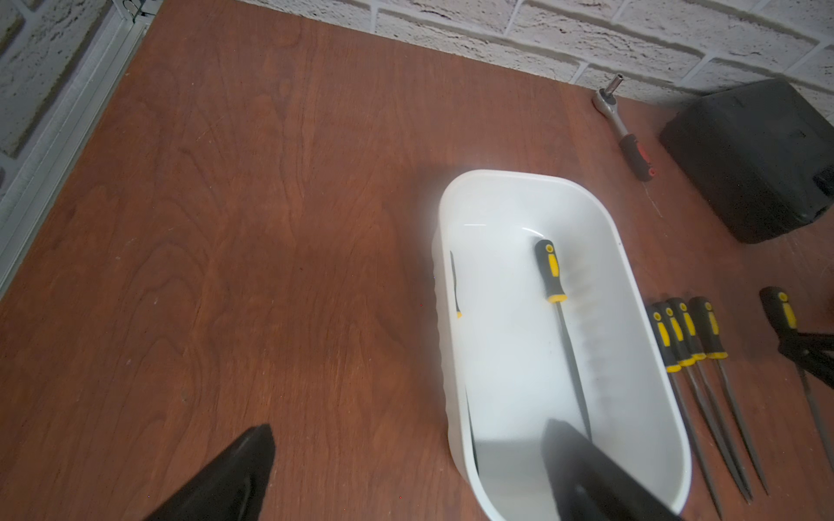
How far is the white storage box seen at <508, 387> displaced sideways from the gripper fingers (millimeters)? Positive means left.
-83
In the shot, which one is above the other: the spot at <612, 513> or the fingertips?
the fingertips
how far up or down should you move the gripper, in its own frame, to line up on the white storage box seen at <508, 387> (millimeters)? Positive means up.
-119
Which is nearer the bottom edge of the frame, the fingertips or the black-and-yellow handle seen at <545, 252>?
the fingertips
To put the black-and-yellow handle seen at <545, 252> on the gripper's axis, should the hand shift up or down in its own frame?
down
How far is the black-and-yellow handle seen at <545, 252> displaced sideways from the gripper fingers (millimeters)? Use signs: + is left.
-136
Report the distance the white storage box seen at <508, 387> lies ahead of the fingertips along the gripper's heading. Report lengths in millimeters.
119
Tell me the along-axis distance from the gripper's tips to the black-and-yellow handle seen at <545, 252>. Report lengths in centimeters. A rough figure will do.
21
